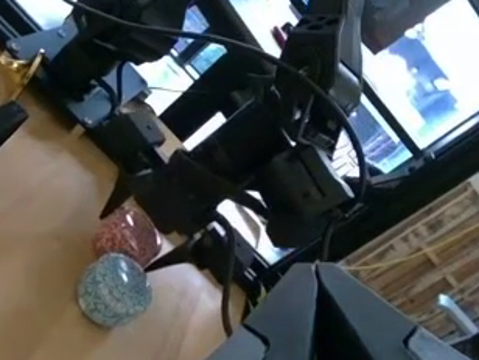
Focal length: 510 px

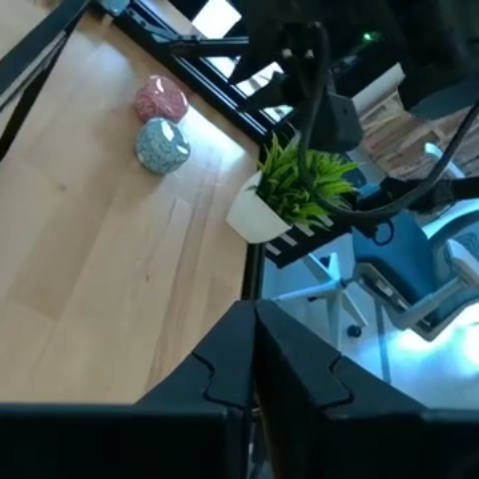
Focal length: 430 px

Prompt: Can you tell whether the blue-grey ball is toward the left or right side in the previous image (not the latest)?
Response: left

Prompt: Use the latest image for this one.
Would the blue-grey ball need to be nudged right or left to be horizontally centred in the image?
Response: right

